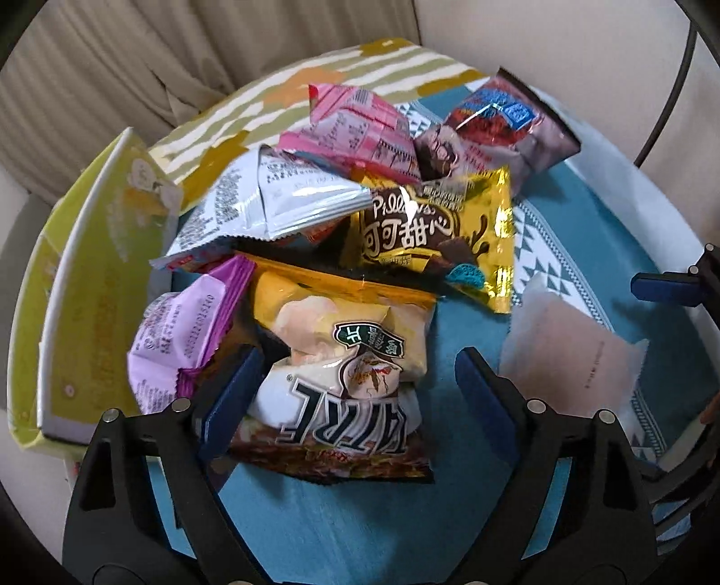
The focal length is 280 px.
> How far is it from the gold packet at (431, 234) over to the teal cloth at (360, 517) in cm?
16.4
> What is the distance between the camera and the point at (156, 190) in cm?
23.1
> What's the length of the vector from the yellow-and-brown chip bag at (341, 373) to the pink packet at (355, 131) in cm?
14.7
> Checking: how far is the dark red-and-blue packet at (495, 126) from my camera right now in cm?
14.8
